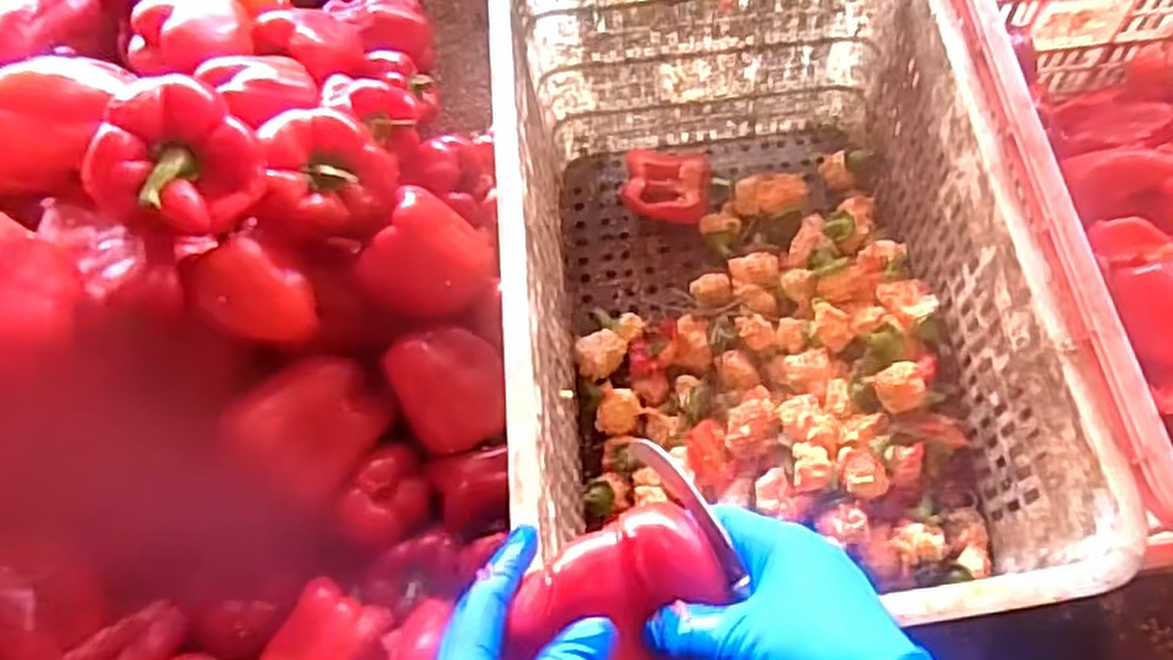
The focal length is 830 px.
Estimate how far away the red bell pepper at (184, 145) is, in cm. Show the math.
Edge pixels: (81, 163), (266, 164)
Actual size ≈ 12.8 cm
Size in pixels = √((266 - 81)² + (164 - 163)²) = 185 px
Depth = focal length × actual size / size in pixels = 830 × 12.8 / 185 = 57.4 cm
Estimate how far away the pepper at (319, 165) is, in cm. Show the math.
Edge pixels: (266, 173), (400, 173)
Actual size ≈ 10.5 cm
Size in pixels = 400 - 266 = 134 px
Depth = focal length × actual size / size in pixels = 830 × 10.5 / 134 = 65.0 cm
